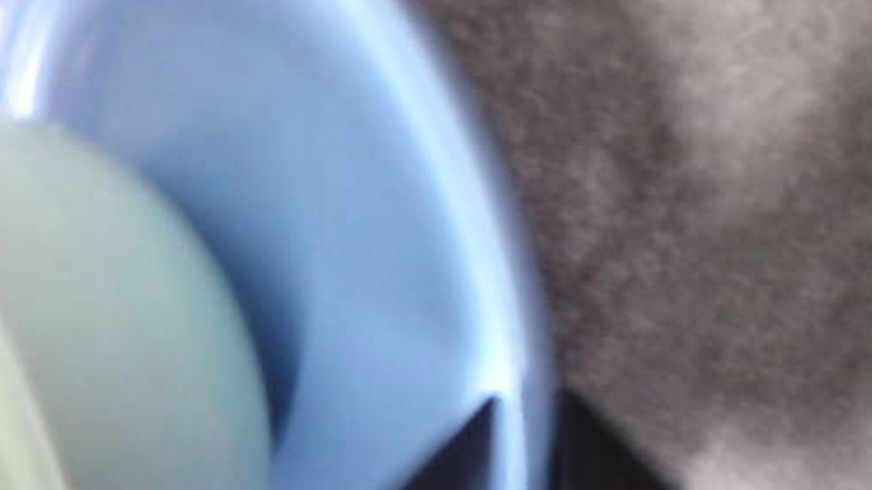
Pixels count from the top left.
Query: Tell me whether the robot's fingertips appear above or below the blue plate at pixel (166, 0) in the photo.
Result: below
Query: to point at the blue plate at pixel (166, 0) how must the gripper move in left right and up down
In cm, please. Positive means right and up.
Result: (-6.0, +6.0)
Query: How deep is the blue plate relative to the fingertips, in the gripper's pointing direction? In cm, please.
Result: 3.0
